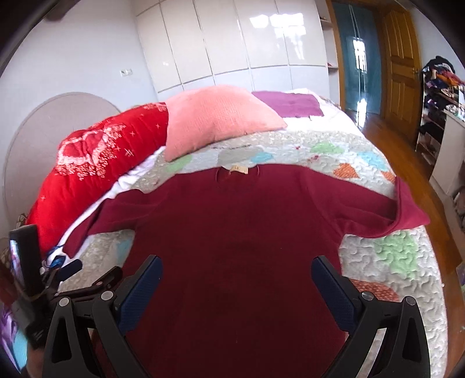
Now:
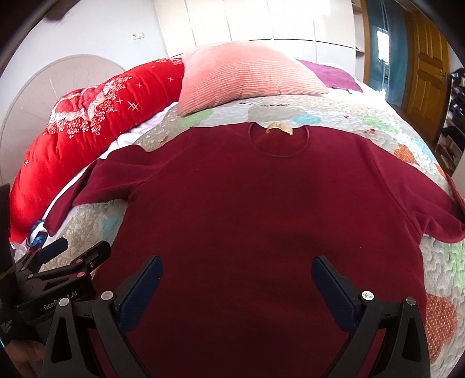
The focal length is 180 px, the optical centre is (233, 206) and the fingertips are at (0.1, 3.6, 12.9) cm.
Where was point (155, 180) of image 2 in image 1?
[153, 215]
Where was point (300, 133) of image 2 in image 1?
[254, 171]
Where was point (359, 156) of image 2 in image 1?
[295, 183]
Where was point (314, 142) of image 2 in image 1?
[263, 178]
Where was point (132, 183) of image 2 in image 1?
[136, 218]
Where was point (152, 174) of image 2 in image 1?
[150, 210]
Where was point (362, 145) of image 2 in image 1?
[298, 175]
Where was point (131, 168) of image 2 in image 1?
[134, 206]
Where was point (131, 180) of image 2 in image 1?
[135, 216]
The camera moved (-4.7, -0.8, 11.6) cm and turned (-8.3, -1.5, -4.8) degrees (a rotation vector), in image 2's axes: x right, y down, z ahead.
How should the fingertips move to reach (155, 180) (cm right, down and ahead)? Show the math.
In image 1: (153, 215)
Lens distortion: small
Corrected for the turn = (153, 215) rotated by (8.3, 1.5, 4.8) degrees = (159, 182)
Disparity in x = 159 − 155 = 4 px, too small to triangulate
Depth by eye ≈ 23.2 cm
Right of the camera ≈ -10.8 cm
Down from the camera ≈ -3.6 cm
From the fingertips = (right, down, depth) − fingertips = (-10.8, -3.6, 23.2) − (0.1, 3.6, 12.9) = (-10.9, -7.2, 10.3) cm
Between the fingers? no
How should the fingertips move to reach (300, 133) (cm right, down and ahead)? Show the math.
In image 1: (254, 171)
Lens distortion: too large to triangulate
Depth by eye ≈ 26.9 cm
Right of the camera ≈ 11.3 cm
Down from the camera ≈ -12.3 cm
From the fingertips = (right, down, depth) − fingertips = (11.3, -12.3, 26.9) − (0.1, 3.6, 12.9) = (11.2, -15.9, 14.0) cm
Between the fingers? no
